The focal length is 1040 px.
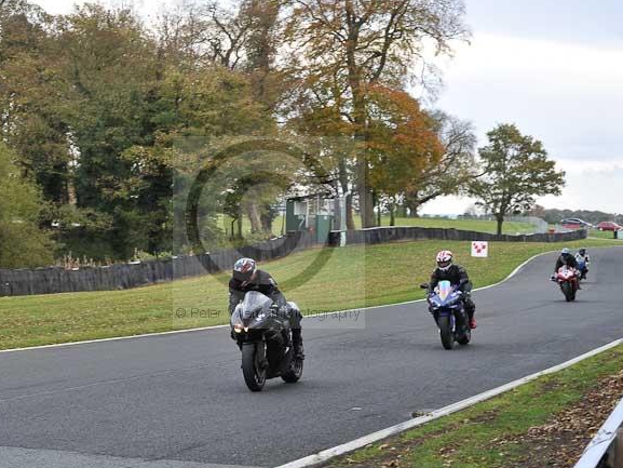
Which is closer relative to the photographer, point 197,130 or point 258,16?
point 197,130

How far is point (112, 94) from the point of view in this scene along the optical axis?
59.2 m

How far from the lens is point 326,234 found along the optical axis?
56863mm

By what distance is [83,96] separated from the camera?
205ft

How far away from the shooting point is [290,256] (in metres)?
52.0

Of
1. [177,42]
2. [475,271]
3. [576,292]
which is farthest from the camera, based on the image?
[177,42]

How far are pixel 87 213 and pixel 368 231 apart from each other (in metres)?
16.4

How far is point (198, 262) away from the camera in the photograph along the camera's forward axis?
4369 cm

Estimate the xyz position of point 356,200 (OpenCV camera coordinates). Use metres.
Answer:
(3.29, -2.43, 75.63)

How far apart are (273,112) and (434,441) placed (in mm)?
55509

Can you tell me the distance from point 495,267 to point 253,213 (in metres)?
14.4

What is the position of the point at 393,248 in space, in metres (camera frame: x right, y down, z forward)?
(4.64, 0.79, 59.12)

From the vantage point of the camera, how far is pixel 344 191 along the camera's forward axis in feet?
220

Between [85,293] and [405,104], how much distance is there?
29727mm

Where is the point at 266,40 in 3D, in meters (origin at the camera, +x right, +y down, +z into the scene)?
(-3.16, -13.48, 72.35)

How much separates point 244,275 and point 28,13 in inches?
2510

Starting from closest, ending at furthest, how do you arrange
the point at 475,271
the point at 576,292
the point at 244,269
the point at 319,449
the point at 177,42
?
the point at 319,449 < the point at 244,269 < the point at 576,292 < the point at 475,271 < the point at 177,42

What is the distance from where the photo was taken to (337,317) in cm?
2705

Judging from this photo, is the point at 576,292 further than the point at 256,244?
No

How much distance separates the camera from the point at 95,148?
59.4 meters

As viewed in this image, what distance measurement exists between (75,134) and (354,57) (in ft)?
56.8

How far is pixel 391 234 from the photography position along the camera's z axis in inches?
2495

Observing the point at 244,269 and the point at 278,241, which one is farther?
the point at 278,241
